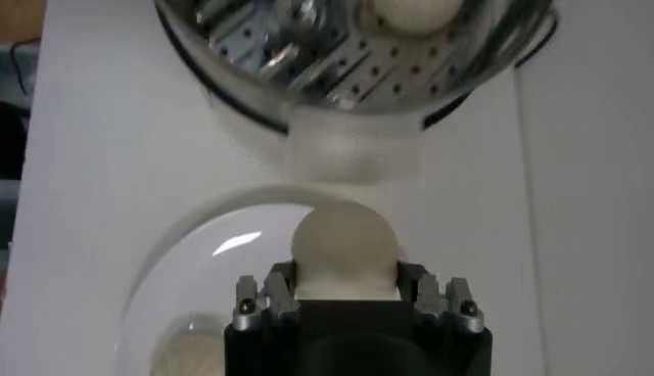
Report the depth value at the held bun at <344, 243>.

~21.5 cm.

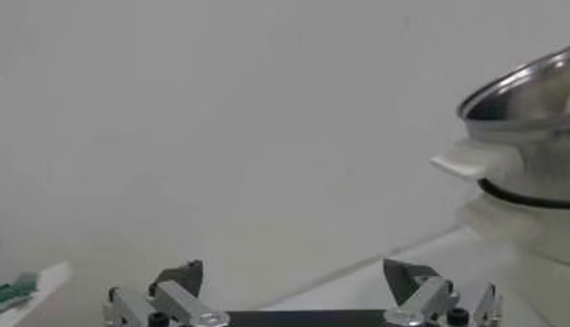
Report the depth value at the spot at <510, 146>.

~36.0 cm.

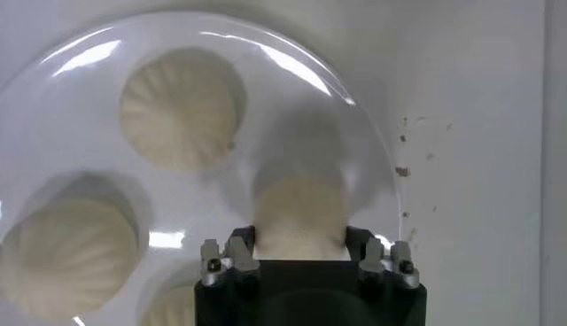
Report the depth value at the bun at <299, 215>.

~22.0 cm.

